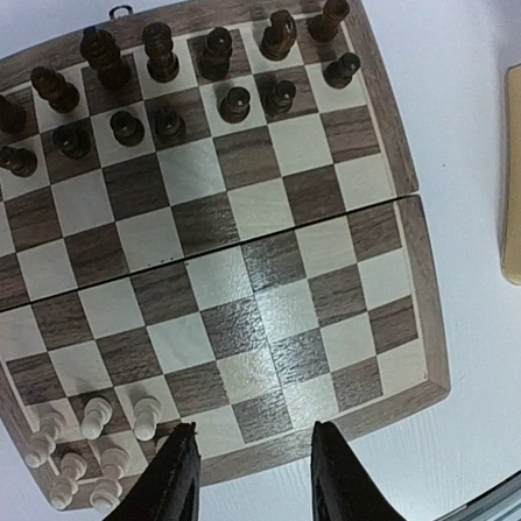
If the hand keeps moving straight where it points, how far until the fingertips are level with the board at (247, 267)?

Approximately 12.3 centimeters.

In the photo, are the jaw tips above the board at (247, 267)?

No.

